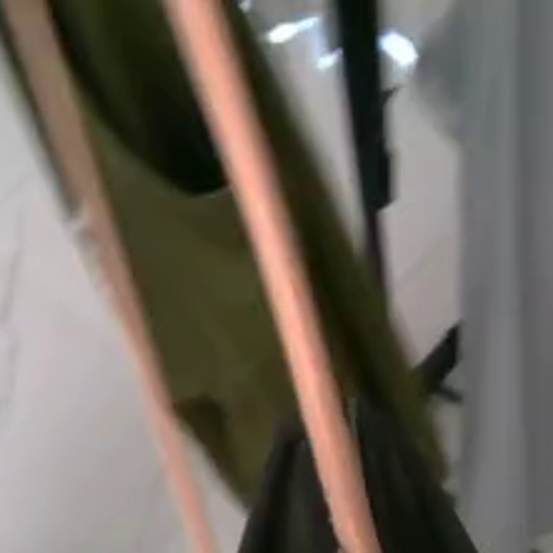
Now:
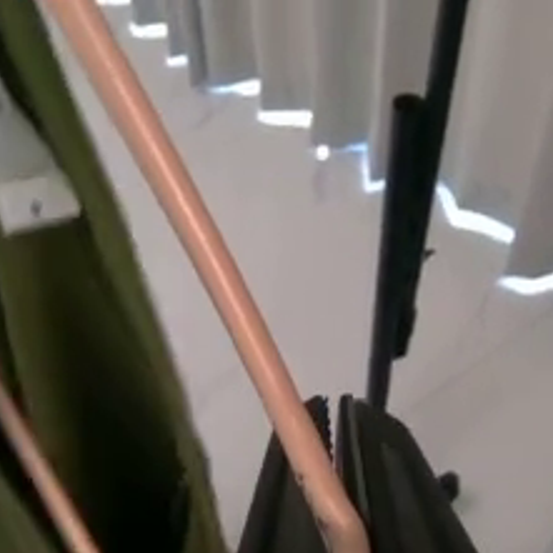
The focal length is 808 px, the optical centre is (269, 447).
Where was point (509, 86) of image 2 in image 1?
out of view
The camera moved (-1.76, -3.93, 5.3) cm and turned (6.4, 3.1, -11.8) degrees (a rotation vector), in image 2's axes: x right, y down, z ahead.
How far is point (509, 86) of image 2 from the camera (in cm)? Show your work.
Match in image 1: out of view, so can't triangulate
Depth by eye ≈ 132.8 cm
